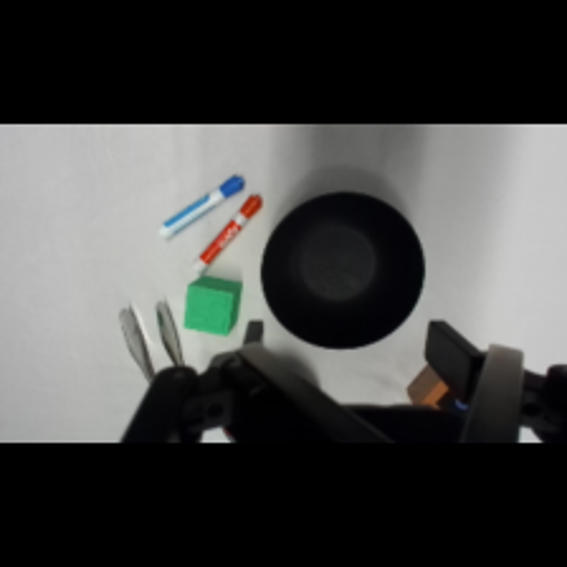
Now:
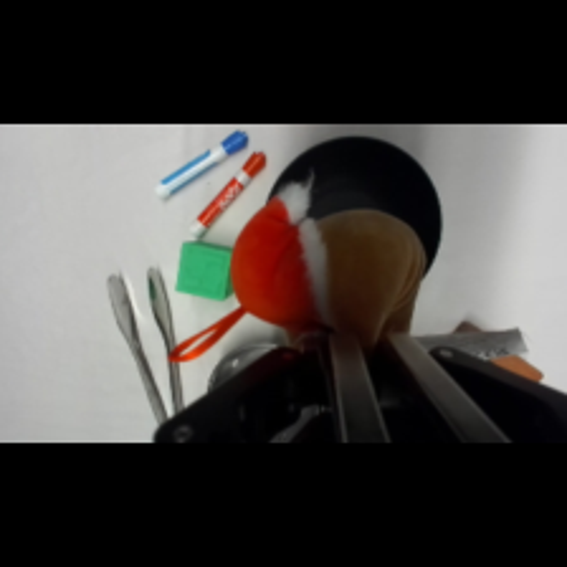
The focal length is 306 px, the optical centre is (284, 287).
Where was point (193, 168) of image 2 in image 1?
[193, 211]
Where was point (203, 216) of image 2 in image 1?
[205, 255]
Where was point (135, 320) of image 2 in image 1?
[146, 347]
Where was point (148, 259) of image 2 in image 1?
[155, 293]
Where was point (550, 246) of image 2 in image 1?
[524, 278]
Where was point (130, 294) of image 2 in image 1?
[140, 325]
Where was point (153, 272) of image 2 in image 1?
[160, 305]
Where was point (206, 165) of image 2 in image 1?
[205, 208]
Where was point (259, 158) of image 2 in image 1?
[256, 201]
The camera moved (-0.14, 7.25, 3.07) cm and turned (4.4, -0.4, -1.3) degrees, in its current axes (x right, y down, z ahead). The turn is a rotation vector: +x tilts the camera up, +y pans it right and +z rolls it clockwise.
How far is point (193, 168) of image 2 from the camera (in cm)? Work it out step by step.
In image 1: (193, 211)
Lens distortion: small
Corrected for the turn = (193, 211) rotated by (-4.4, 0.4, 1.3) degrees = (198, 234)
Parallax in y = 234 - 168 = 66 px
Pixels from centre = 234 - 287 = -53 px
Depth = (focal length · move down - pixels from centre · move ahead) / parallax = (306 · 7.25 - (-53) · 3.07) / 66 = (2218.5 - (-162.71)) / 66 = 2381.21 / 66 = 36.1 cm
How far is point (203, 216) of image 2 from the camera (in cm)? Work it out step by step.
In image 1: (205, 255)
Lens distortion: small
Corrected for the turn = (205, 255) rotated by (-4.4, 0.4, 1.3) degrees = (208, 277)
Parallax in y = 277 - 216 = 61 px
Pixels from centre = 277 - 287 = -10 px
Depth = (focal length · move down - pixels from centre · move ahead) / parallax = (306 · 7.25 - (-10) · 3.07) / 61 = (2218.5 - (-30.7)) / 61 = 2249.2 / 61 = 36.9 cm
